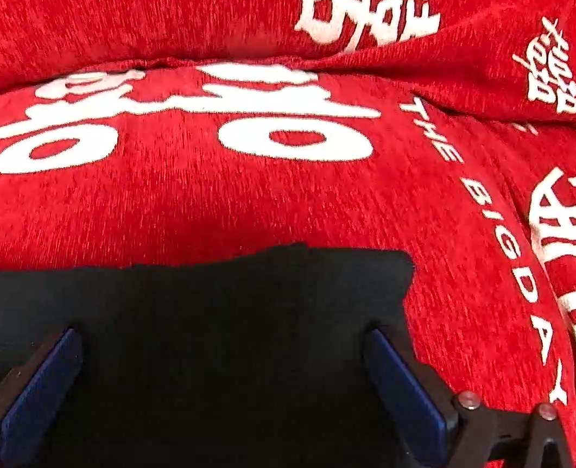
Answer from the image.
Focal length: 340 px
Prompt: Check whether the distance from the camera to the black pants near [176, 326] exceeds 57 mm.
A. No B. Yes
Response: B

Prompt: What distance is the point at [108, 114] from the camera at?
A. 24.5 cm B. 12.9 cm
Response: A

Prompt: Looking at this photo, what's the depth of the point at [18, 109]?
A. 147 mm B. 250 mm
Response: B

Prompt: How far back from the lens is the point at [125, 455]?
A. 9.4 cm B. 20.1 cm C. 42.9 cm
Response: A

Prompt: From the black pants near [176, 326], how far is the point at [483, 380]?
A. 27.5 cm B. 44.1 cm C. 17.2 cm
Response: C

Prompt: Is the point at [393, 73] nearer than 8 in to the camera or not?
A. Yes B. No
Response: B

